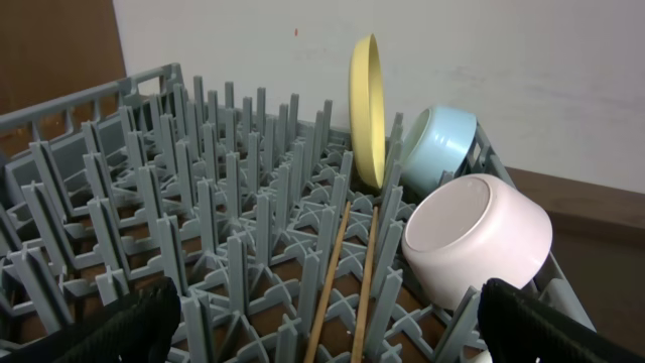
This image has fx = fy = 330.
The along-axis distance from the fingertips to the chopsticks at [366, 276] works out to 157 mm.
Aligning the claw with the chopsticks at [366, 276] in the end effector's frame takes 38 mm to the right and 135 mm down.
